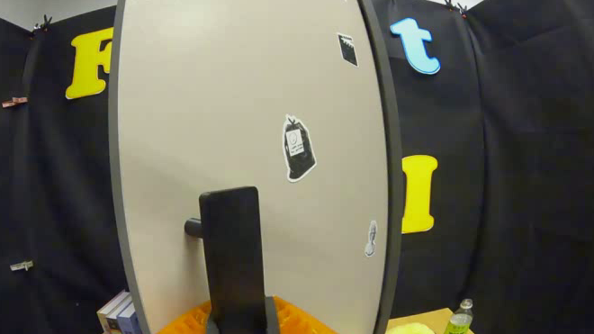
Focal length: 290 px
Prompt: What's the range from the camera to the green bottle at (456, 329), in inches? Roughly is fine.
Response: Roughly 22 inches.

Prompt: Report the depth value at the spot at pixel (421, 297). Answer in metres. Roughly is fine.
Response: Roughly 0.93 metres from the viewpoint.

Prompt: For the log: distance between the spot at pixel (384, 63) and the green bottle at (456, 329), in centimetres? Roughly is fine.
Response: approx 71 centimetres

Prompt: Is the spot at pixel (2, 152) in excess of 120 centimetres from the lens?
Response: No.

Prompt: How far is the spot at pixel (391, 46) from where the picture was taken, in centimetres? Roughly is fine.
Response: I'd say 91 centimetres.

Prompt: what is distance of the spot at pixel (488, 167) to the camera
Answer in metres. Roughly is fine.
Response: The spot at pixel (488, 167) sits about 0.93 metres away.

